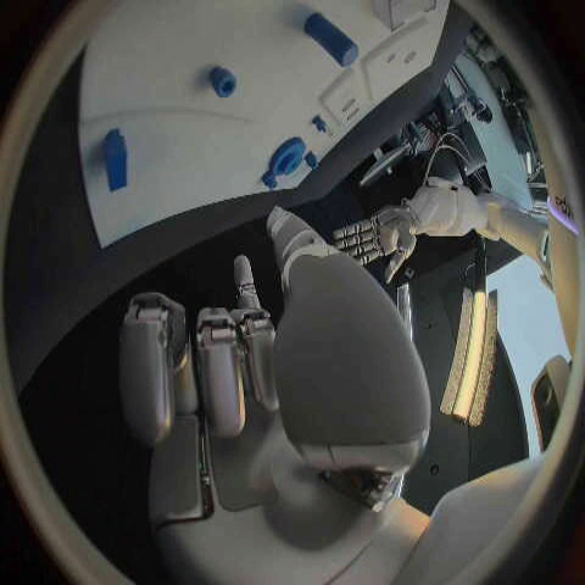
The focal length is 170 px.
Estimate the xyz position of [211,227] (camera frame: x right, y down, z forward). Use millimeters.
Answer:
(-142, -97, 278)

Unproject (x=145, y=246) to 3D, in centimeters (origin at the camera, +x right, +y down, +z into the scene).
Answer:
(-18.7, -4.8, 16.6)

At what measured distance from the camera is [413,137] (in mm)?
795

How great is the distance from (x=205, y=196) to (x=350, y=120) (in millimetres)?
259

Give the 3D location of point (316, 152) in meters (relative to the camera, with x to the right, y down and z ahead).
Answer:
(0.057, -0.222, 0.280)

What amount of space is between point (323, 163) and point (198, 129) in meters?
0.352

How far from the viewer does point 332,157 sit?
1.175 ft

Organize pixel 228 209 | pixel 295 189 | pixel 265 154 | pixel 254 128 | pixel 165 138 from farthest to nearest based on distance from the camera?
pixel 295 189 > pixel 228 209 > pixel 265 154 > pixel 254 128 > pixel 165 138

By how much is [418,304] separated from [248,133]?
109.89 inches

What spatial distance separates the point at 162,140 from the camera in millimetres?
81

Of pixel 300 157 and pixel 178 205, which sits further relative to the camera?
pixel 300 157

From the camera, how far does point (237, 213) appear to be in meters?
0.314

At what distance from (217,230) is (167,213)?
0.162 meters

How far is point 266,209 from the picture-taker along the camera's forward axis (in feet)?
1.335

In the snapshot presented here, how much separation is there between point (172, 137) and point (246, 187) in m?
0.158

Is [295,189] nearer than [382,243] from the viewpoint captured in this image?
No

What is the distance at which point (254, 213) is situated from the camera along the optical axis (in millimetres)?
377

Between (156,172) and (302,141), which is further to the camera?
(302,141)

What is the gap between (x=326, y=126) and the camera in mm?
184

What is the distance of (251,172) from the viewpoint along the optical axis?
21.0cm

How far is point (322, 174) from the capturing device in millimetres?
446

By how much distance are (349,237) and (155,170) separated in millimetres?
337

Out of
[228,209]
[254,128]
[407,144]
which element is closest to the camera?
[254,128]
